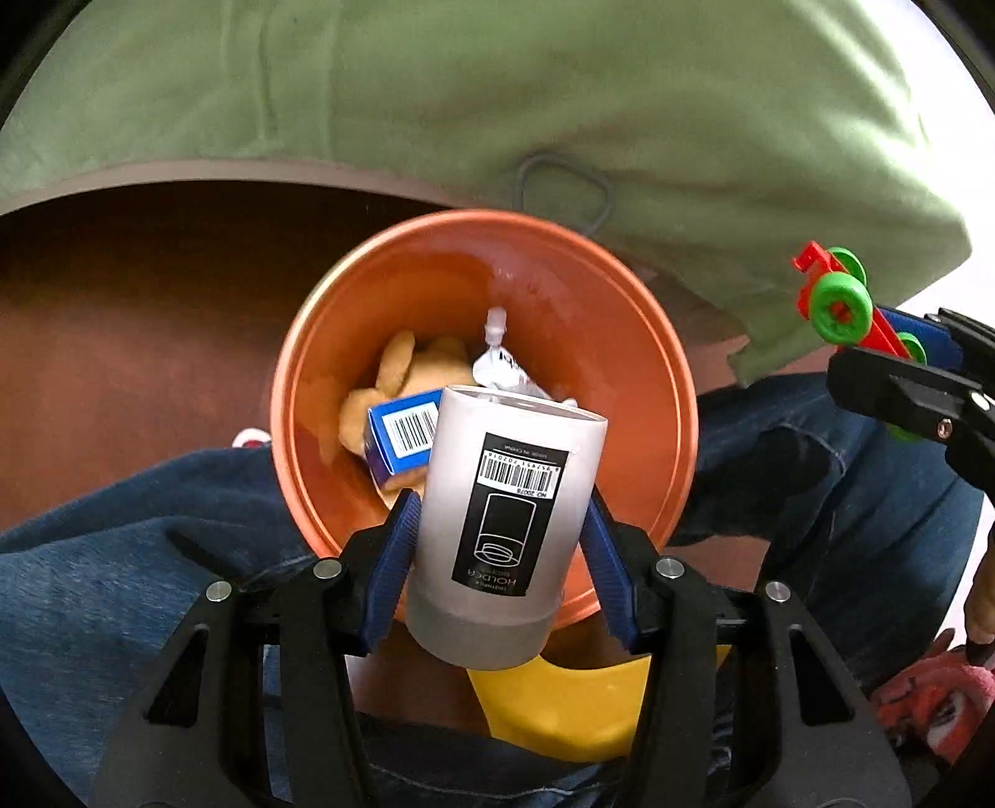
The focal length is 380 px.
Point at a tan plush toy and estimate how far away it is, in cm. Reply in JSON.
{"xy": [398, 373], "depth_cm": 29.2}
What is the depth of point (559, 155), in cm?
18.3
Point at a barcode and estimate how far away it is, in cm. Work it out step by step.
Pixel: (402, 436)
Edges: (408, 409), (420, 451)
Size in the image = sqrt((420 - 408)^2 + (451 - 409)^2) = 44 px
Real size ≈ 3.0 cm
Distance = focal length * real size / size in the image = 380 * 3.0 / 44 = 25.9 cm
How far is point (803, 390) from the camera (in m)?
0.263
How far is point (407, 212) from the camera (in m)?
0.464
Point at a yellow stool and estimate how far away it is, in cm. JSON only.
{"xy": [560, 709], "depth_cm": 22.9}
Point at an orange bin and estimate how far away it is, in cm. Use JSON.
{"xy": [629, 324], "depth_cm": 24.0}
